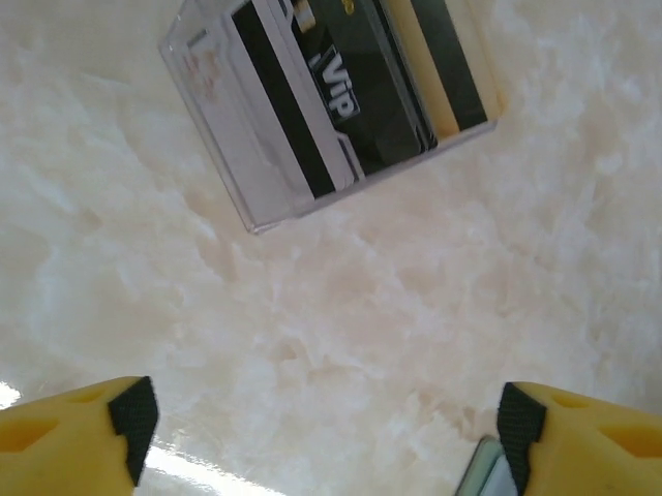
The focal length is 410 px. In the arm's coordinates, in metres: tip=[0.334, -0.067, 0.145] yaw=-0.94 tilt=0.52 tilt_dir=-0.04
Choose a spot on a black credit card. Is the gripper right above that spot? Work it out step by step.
Black credit card: at (383, 82)
Where the gripper would land: (244, 303)
Error right in the image ≈ 0.050 m
Error up in the image ≈ 0.102 m
Image right, in the arm's axes = (cos(yaw), sin(yaw)) = (cos(-0.94), sin(-0.94)) = (0.590, -0.808)
Image up, in the arm's axes = (-sin(yaw), cos(yaw)) = (0.808, 0.590)
Move = error right × image right + error up × image up = 0.050 × (0.590, -0.808) + 0.102 × (0.808, 0.590) = (0.112, 0.020) m
New position = tip + move = (0.334, -0.067) + (0.112, 0.020) = (0.446, -0.047) m
Distance to move = √(0.112² + 0.020²) = 0.114 m
Lined up (within 0.02 m)? 0.114 ≥ 0.02, so no
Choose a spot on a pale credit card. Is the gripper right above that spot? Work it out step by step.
Pale credit card: at (248, 113)
Where the gripper would land: (244, 303)
Error right in the image ≈ -0.001 m
Error up in the image ≈ 0.094 m
Image right, in the arm's axes = (cos(yaw), sin(yaw)) = (cos(-0.94), sin(-0.94)) = (0.590, -0.808)
Image up, in the arm's axes = (-sin(yaw), cos(yaw)) = (0.808, 0.590)
Move = error right × image right + error up × image up = -0.001 × (0.590, -0.808) + 0.094 × (0.808, 0.590) = (0.075, 0.056) m
New position = tip + move = (0.334, -0.067) + (0.075, 0.056) = (0.409, -0.011) m
Distance to move = √(0.075² + 0.056²) = 0.094 m
Lined up (within 0.02 m)? 0.094 ≥ 0.02, so no
